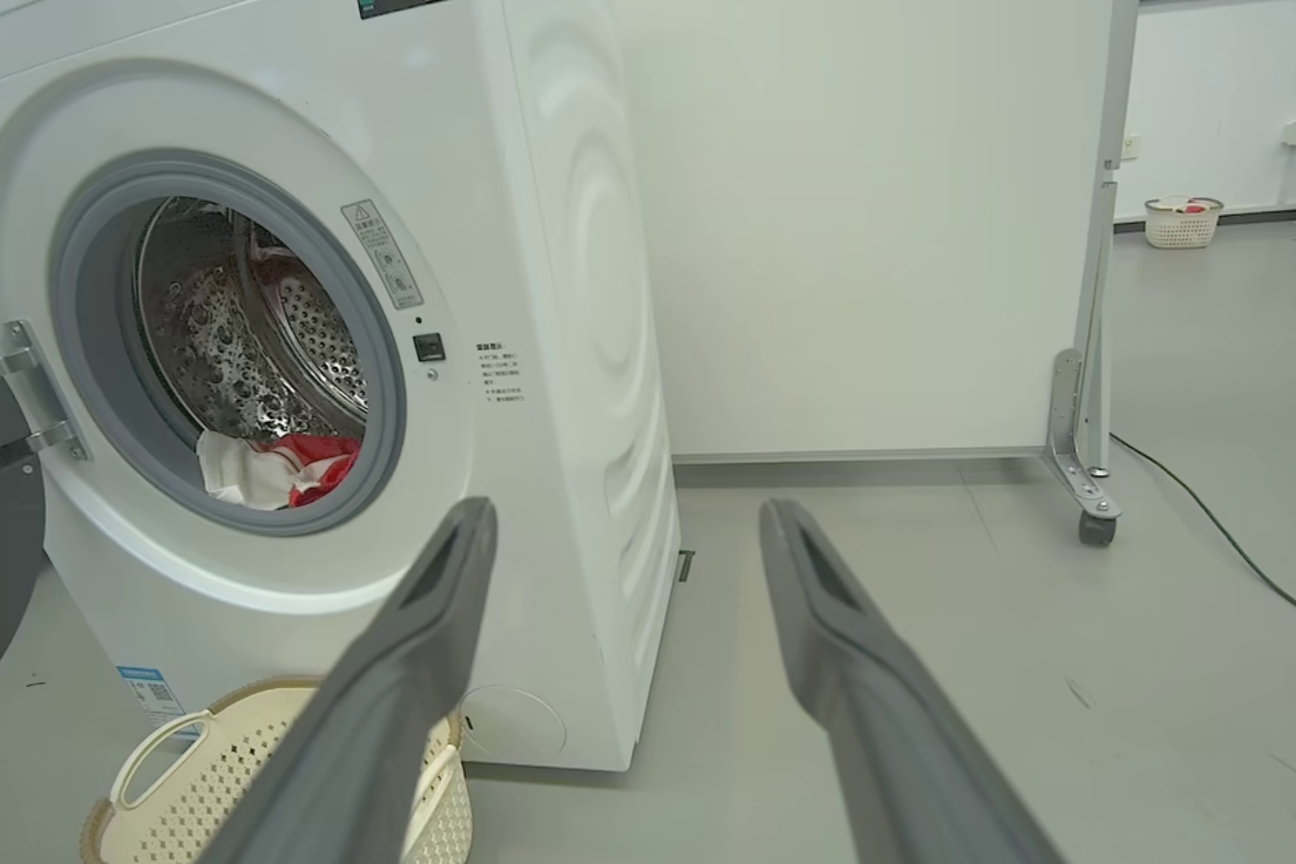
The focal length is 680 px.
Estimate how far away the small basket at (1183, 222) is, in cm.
245.8
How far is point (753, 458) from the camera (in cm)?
117.8
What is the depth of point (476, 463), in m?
0.541
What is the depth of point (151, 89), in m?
0.461
